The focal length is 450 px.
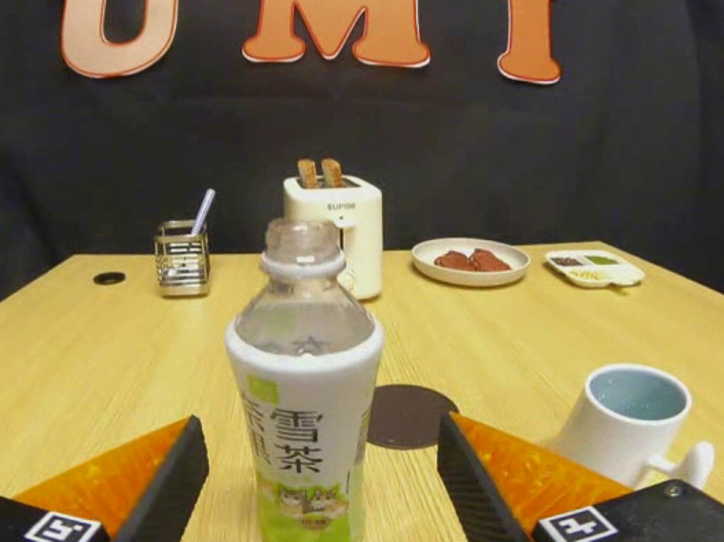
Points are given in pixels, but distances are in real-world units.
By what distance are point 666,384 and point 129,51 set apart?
94.8 cm

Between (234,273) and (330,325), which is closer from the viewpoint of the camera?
(330,325)

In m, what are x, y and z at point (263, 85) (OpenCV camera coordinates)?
(-0.174, -0.382, 0.732)

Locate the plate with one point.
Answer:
(471, 264)

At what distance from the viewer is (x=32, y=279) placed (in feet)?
2.515

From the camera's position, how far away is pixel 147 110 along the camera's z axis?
0.710 metres

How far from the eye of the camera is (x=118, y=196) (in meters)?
0.755

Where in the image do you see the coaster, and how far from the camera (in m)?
(405, 416), 0.352 m

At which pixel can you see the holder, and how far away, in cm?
(183, 258), 59.2 cm

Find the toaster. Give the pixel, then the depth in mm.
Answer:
(351, 227), 553 mm

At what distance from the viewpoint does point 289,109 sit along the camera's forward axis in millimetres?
754

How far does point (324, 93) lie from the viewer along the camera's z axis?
2.479ft

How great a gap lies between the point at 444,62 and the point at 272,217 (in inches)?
18.87

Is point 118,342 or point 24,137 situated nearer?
point 118,342

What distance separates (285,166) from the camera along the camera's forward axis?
2.588 ft

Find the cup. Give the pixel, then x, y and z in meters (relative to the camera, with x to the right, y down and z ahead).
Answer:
(623,426), at (0.157, 0.108, 0.221)

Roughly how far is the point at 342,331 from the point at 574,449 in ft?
0.708

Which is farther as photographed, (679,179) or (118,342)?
(679,179)

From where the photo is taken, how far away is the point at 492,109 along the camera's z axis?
2.673ft

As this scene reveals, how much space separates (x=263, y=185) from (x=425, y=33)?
0.464 meters

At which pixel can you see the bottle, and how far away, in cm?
[304,401], 14.6 cm

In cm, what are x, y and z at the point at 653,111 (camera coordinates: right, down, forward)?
(73.2, -42.6, 87.3)

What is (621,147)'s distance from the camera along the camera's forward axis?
2.916ft
